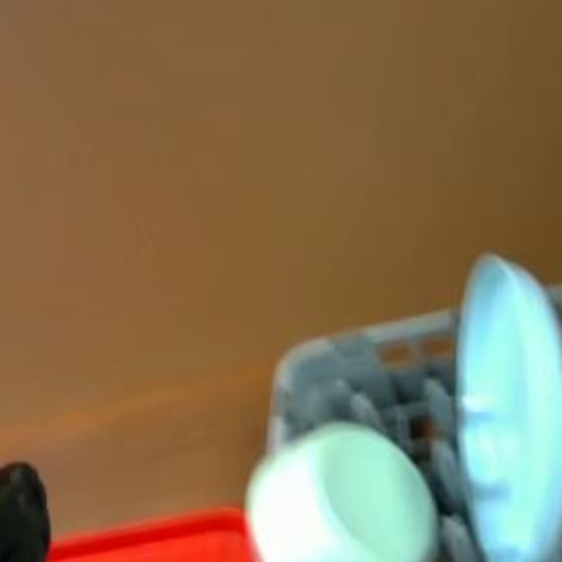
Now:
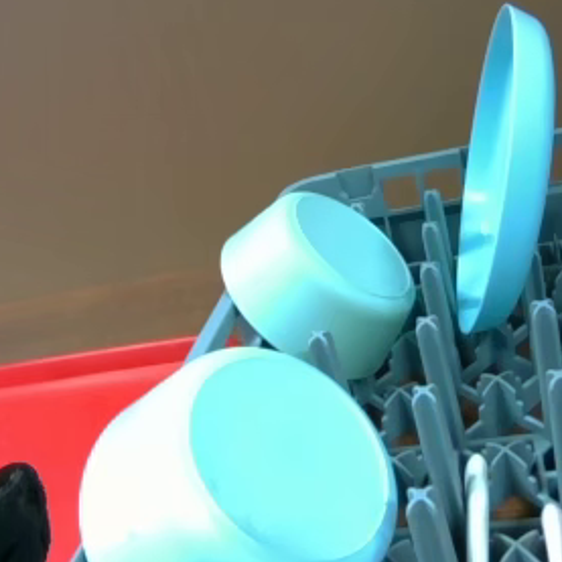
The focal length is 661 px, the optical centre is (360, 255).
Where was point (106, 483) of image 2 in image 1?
out of view
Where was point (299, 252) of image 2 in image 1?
[331, 533]
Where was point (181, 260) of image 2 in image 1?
[170, 374]
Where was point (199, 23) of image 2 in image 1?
[164, 172]
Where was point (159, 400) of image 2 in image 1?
out of view
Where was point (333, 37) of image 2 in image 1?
[307, 176]
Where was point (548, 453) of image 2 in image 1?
out of view
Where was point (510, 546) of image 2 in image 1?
out of view
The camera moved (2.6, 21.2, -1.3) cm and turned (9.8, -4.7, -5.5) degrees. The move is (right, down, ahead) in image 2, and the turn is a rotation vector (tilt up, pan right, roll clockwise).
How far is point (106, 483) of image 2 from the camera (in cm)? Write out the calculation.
In image 1: out of view, so can't triangulate
Depth by eye ≈ 21.4 cm
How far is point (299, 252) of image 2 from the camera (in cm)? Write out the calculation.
In image 1: (331, 533)
Lens distortion: small
With the camera's turn undone = (331, 533) rotated by (-9.8, 4.7, 5.5) degrees = (350, 675)
Parallax in y = 675 - 252 = 423 px
Pixels from centre = 675 - 255 = 420 px
Depth = (focal length * move down - pixels from centre * move ahead) / parallax = (661 * 21.2 - 420 * (-1.3)) / 423 = (14013.2 - (-546)) / 423 = 14559.2 / 423 = 34.4 cm
